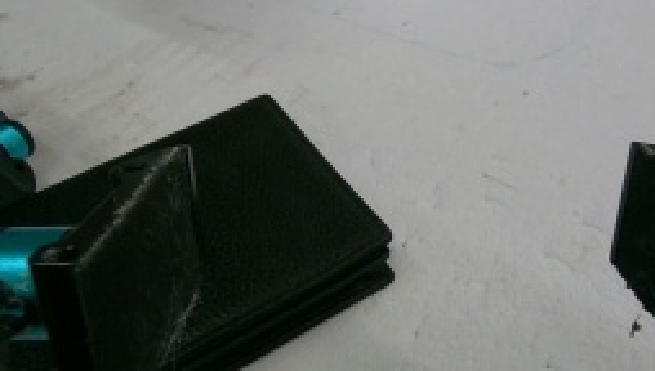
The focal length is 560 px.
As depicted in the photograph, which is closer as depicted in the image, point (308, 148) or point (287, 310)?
point (287, 310)

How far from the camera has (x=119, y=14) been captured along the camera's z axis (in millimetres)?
322

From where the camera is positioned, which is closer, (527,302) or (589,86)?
(527,302)

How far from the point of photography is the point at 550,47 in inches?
9.97

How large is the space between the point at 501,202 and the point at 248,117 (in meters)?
0.097

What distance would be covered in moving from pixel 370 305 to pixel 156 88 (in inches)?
6.11

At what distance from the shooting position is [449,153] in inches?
8.36

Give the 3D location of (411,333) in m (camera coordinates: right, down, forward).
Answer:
(0.025, 0.044, 0.162)

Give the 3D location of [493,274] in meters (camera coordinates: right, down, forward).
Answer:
(0.052, 0.028, 0.172)

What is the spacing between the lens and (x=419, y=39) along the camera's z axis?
27.0 cm

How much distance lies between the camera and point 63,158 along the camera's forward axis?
23.8 centimetres

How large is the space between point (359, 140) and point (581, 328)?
0.357ft

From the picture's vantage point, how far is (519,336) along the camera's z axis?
156mm

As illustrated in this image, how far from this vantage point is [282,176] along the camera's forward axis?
0.189m

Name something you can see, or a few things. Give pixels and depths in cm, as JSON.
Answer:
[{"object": "case", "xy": [243, 209], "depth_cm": 18.1}]

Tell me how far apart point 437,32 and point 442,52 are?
1.8cm

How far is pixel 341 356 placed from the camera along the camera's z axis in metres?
0.159

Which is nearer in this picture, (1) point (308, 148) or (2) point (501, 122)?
(1) point (308, 148)
